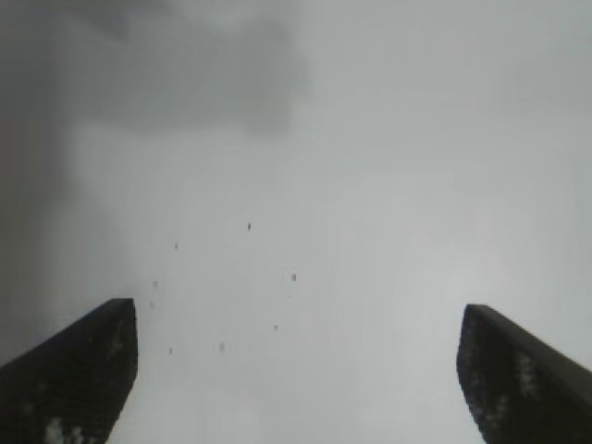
Query: Camera-to-surface at (203,308) range? Measure in inches.
Result: ~12.0 in
Query: Looking at this photo, what's the depth of the surface at (387,394)? Measure in inches.
Result: ~12.0 in
Query: What distance is the surface at (202,124) from the camera at? Measure in inches.
Result: ~11.3 in
Query: How long would a straight line from the surface at (203,308) to the surface at (230,218) be? Measure in inches.
Result: ~2.4 in
Query: What distance separates the surface at (308,40) from the camera? Measure in inches.
Result: ~10.9 in
Query: Give me the depth of the surface at (158,205). Measure in inches.
Result: ~11.6 in
Query: Find the distance between the surface at (230,218) and the camera. Measure in inches.
Result: ~11.6 in
Query: Checking: how far is the surface at (332,427) from my camera right now? Measure in inches.
Result: ~12.3 in
